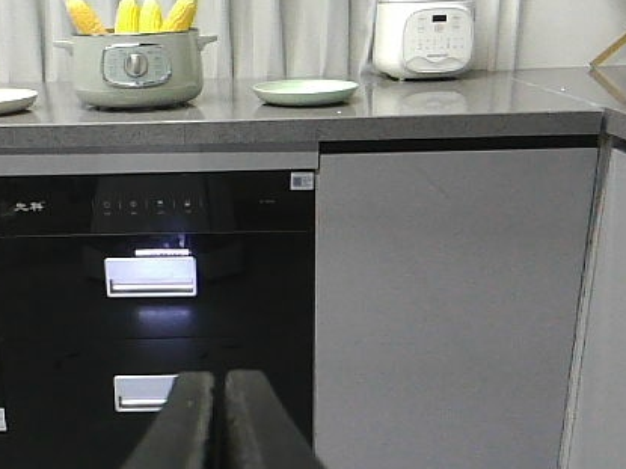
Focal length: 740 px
If the corn at pixel (180, 18) and the white blender at pixel (424, 11) traded places in a tray, with the corn at pixel (180, 18) moving to where the white blender at pixel (424, 11) is, which way in the image would the corn at pixel (180, 18) move, right or left?
A) left
B) right
B
In the camera view, does sliding the corn at pixel (180, 18) away from the white blender at pixel (424, 11) mean moving it left or right?
A) right
B) left
B
Which side of centre would the pot at pixel (122, 68) appear on in a copy of this photo wrongly mirrored left-to-right twice, right or left?
A) left
B) right
A
